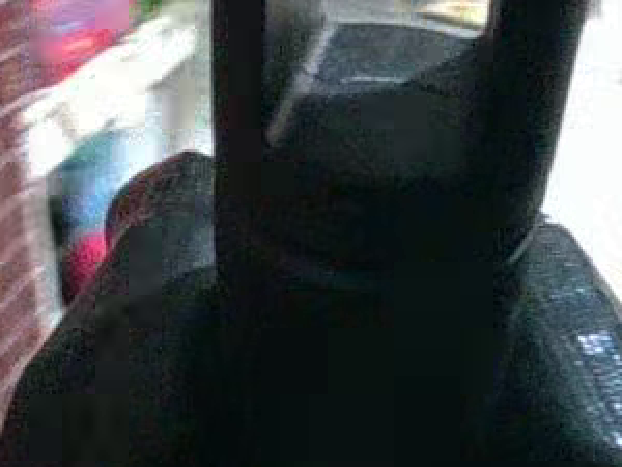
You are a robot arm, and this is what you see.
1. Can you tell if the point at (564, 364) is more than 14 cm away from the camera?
No
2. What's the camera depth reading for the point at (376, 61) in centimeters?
Around 6.7 cm
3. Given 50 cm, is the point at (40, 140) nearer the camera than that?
No
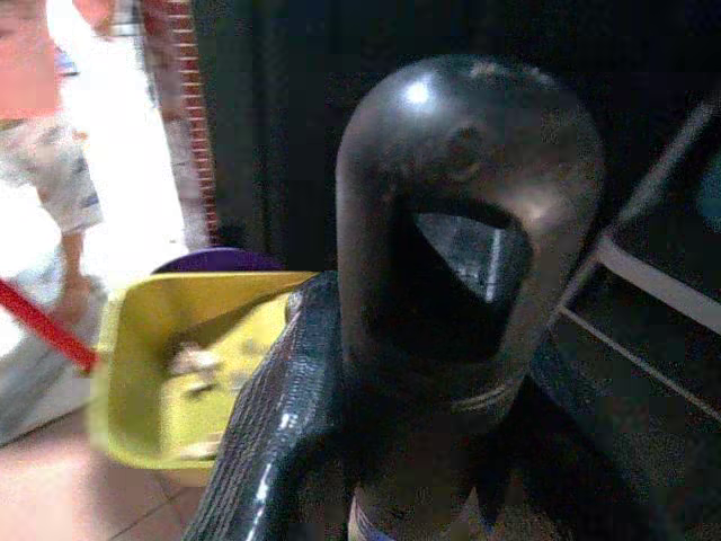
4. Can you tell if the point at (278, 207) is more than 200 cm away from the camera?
No
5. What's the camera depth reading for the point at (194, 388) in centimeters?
Around 59.9 cm
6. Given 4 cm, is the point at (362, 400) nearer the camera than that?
No
